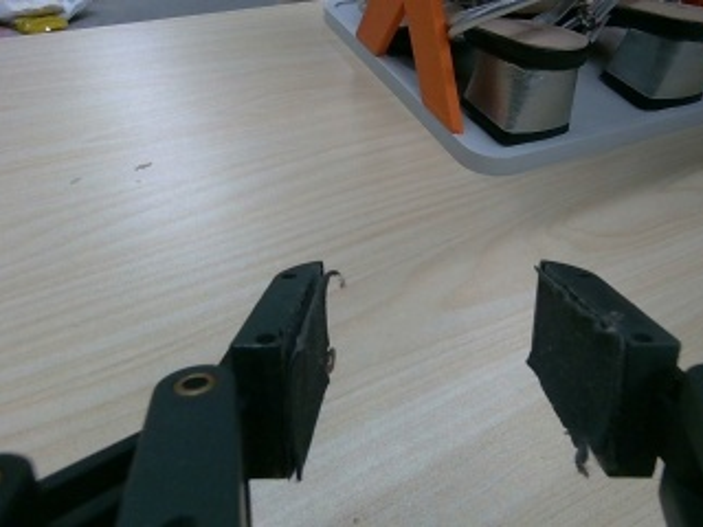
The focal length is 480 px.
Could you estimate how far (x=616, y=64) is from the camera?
0.304m

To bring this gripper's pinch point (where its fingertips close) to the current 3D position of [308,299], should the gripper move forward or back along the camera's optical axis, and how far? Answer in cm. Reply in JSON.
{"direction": "back", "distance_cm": 2.2}

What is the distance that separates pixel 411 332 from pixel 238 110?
195 millimetres

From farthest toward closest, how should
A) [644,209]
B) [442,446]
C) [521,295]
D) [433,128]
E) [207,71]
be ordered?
[207,71], [433,128], [644,209], [521,295], [442,446]

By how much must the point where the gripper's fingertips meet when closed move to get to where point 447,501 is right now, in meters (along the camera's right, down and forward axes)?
(0.011, 0.068, 0.036)

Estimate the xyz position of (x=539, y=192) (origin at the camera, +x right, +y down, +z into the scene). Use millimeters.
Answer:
(103, -39, 254)

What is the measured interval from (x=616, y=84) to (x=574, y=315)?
296 mm

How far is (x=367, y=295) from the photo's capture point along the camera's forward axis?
8.08 inches

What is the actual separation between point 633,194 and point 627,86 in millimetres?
97

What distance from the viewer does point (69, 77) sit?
33.4 centimetres

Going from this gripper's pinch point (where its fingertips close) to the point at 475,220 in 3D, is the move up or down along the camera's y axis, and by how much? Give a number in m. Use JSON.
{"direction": "up", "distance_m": 0.029}

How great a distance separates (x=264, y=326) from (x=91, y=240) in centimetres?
18.4

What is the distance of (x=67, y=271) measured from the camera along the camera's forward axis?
0.707 ft

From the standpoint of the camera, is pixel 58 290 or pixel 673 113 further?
pixel 673 113

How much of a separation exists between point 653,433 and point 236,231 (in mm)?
196

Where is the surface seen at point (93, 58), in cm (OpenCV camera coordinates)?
(-18.3, -14.6, 35.5)

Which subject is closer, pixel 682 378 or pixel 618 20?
pixel 682 378

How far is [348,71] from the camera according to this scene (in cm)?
34.6

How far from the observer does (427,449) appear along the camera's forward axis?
0.159 m

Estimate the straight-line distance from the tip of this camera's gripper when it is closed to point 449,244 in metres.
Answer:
0.118

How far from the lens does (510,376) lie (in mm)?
178

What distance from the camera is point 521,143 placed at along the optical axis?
0.863ft

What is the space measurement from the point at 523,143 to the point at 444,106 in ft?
0.164

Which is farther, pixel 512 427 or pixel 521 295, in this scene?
pixel 521 295

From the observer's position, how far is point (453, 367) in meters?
0.180

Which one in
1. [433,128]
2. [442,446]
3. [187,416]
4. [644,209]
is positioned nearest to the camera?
[187,416]

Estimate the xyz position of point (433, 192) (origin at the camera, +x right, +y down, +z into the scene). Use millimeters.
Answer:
(44, -38, 252)
